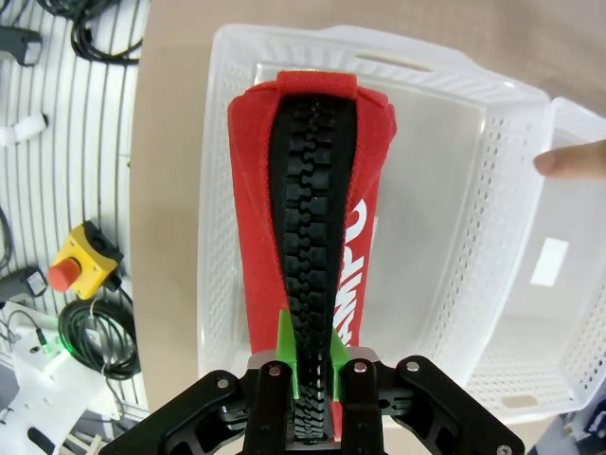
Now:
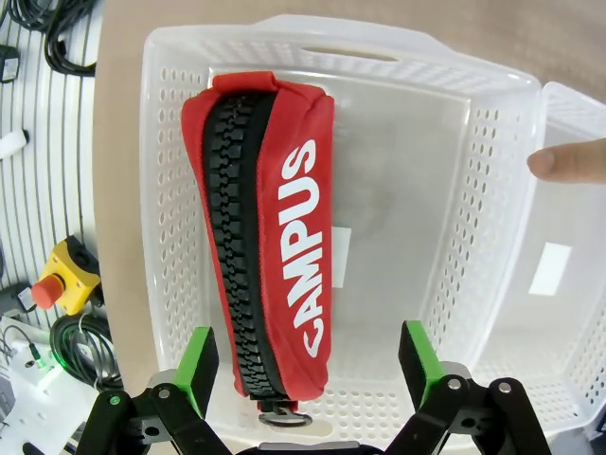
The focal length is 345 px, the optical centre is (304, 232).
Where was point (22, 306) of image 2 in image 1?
[31, 291]
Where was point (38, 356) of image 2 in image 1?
[44, 342]
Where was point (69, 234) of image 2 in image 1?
[85, 219]
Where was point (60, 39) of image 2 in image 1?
[87, 26]
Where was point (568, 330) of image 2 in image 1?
[564, 320]
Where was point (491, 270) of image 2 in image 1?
[503, 256]
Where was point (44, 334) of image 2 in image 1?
[51, 319]
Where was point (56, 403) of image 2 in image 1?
[63, 389]
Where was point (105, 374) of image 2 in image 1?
[113, 361]
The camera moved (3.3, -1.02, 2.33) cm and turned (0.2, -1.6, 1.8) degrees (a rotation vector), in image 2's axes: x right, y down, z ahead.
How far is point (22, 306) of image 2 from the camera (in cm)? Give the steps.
Same point in image 1: (31, 291)
Lens distortion: too large to triangulate
Depth by eye ≈ 42.2 cm
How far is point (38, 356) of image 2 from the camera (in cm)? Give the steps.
Same point in image 1: (44, 342)
Lens distortion: too large to triangulate
Depth by eye ≈ 43.9 cm
